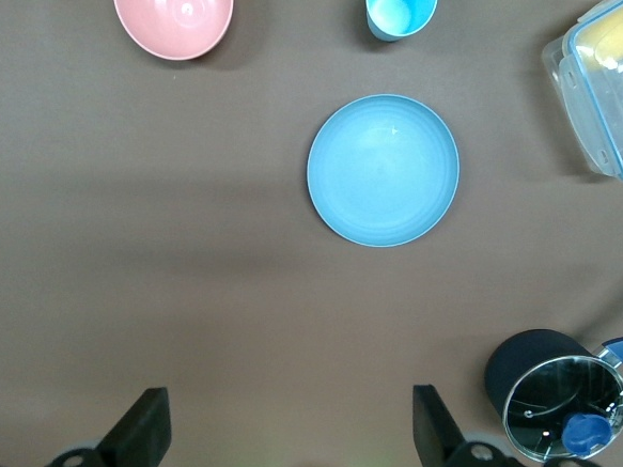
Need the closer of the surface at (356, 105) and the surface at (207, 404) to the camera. the surface at (356, 105)
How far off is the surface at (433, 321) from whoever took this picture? 609 millimetres
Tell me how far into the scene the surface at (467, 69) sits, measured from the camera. 531 millimetres
